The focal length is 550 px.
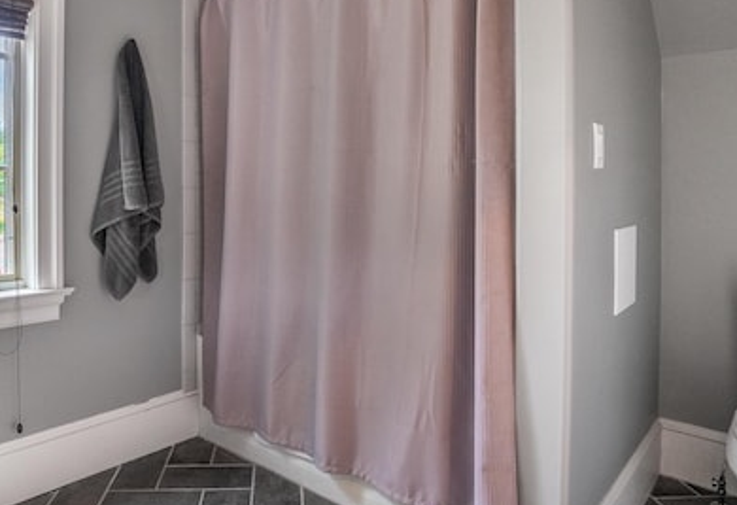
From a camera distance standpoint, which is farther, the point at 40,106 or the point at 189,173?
the point at 189,173

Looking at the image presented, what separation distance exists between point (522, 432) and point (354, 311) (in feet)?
1.97

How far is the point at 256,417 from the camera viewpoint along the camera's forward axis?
85.8 inches

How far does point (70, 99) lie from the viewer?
1.88m

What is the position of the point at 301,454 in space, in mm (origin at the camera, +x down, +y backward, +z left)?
(735, -2112, 261)

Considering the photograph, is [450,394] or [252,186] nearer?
[450,394]

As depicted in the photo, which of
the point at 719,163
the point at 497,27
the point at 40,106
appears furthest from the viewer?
the point at 719,163

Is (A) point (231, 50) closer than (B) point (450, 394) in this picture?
No

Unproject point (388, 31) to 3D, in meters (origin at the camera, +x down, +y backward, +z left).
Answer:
(-0.69, -1.65, -0.06)

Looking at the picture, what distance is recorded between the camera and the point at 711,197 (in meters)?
2.22

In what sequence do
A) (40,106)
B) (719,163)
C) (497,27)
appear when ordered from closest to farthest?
(497,27)
(40,106)
(719,163)

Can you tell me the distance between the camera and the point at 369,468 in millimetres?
1864

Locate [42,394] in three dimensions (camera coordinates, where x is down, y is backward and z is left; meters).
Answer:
(0.52, -1.95, 1.20)

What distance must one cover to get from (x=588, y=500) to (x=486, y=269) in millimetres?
708

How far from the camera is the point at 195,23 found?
88.3 inches

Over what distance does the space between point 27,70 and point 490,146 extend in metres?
1.64

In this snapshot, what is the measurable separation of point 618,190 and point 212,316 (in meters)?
1.59

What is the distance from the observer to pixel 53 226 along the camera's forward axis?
1876 millimetres

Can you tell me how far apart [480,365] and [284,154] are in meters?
0.97

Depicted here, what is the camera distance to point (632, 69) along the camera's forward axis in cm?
185

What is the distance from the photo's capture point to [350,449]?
1.91 m

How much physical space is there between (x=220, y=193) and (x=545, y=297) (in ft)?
4.54

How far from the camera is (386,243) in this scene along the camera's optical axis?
1739mm
